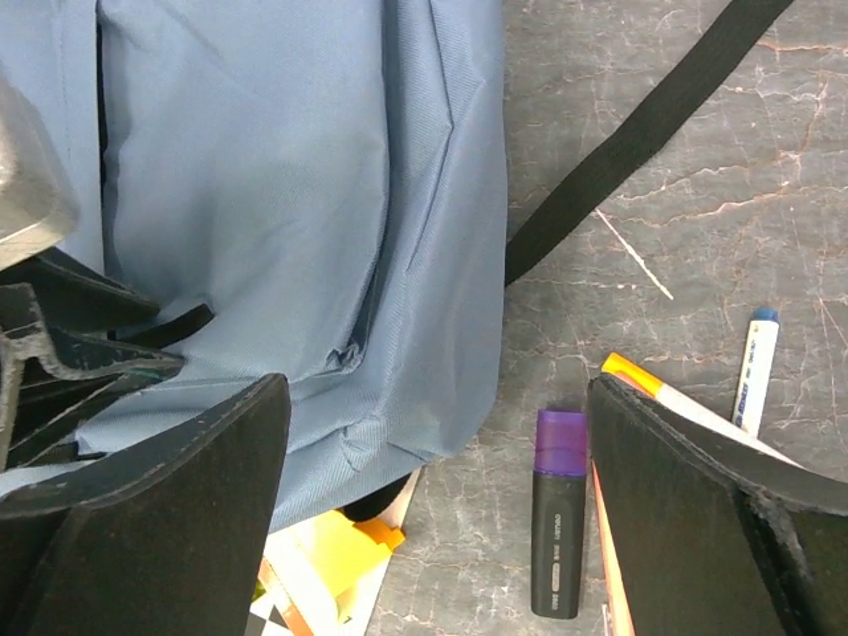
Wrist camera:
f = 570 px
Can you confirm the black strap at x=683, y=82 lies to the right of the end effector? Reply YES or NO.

YES

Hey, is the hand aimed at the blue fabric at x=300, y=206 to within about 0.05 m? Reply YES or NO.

NO

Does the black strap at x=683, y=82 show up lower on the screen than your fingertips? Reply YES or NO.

NO

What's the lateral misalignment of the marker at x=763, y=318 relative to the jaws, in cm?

right: 16.7 cm

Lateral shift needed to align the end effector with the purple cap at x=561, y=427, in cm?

right: 6.2 cm

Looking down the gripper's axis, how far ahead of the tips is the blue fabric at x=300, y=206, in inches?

4.9 in

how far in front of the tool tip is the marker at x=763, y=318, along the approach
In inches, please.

4.1 in

